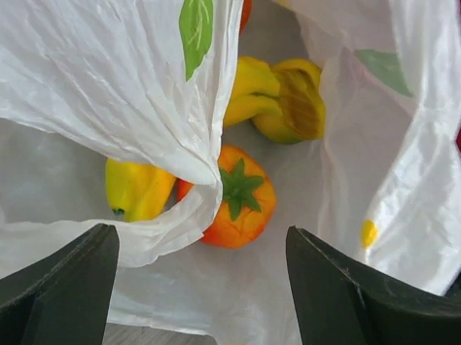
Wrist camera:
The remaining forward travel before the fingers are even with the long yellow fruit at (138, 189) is 2.7 in.
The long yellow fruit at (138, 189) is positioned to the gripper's left.
